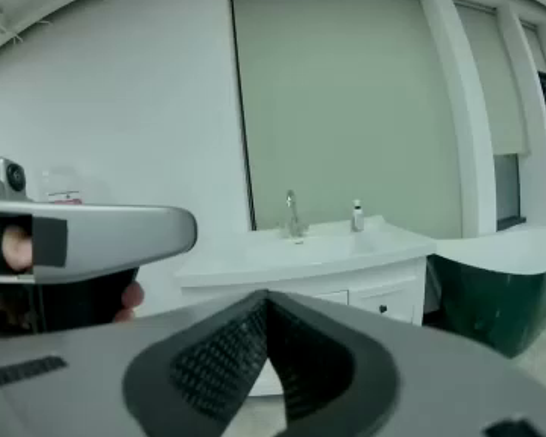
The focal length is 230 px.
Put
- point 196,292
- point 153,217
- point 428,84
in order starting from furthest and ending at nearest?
1. point 428,84
2. point 196,292
3. point 153,217

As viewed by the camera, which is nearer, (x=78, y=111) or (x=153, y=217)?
(x=153, y=217)

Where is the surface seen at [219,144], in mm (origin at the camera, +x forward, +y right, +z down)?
(1118, -279, -373)

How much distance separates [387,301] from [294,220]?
0.55 metres

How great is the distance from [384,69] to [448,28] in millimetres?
627

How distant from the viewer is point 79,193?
1052 mm

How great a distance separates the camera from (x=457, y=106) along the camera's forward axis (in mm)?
1176

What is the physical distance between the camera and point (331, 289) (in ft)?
2.60

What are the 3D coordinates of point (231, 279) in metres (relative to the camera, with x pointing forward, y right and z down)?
(0.752, -0.137, 0.204)

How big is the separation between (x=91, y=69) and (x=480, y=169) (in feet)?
8.43

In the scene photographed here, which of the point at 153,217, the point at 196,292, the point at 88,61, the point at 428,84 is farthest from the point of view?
the point at 428,84

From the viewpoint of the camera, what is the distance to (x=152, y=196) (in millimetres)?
1149

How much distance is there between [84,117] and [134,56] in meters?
0.47

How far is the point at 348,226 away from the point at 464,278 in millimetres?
603

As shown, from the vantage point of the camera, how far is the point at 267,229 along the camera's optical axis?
3.976ft

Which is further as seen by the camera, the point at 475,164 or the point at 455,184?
the point at 455,184

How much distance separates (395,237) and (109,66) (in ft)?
5.91

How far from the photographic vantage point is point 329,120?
1.24 m

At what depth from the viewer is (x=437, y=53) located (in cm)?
116.2

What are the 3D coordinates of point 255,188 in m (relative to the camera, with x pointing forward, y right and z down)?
(1.308, -0.101, -0.169)

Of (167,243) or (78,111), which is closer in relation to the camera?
(167,243)

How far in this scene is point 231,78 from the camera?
106.3 cm

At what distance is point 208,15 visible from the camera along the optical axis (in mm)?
997
